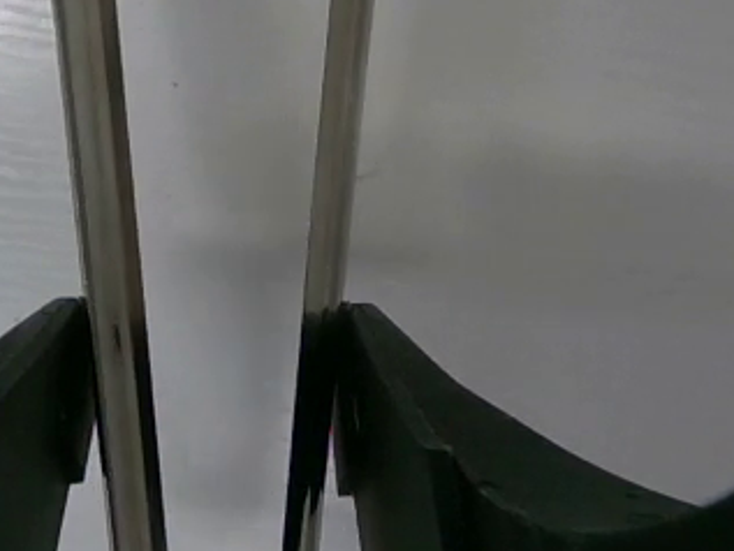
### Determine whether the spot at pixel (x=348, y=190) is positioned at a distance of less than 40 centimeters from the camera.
Yes.

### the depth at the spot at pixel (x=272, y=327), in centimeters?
19.2 centimeters.

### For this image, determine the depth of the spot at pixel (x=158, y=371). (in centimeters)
19.3 centimeters.

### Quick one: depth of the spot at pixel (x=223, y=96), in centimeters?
17.7 centimeters.

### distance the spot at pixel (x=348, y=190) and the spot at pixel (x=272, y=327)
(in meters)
0.033 meters.

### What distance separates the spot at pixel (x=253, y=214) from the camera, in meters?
0.185 meters.

